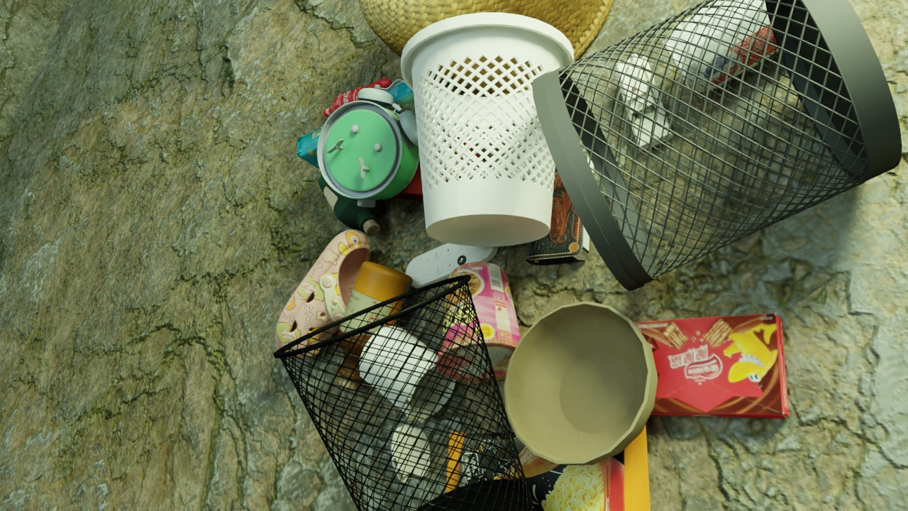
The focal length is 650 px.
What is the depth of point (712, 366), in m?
0.58
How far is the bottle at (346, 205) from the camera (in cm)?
92.2
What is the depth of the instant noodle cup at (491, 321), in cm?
71.6
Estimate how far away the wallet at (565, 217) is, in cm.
74.2
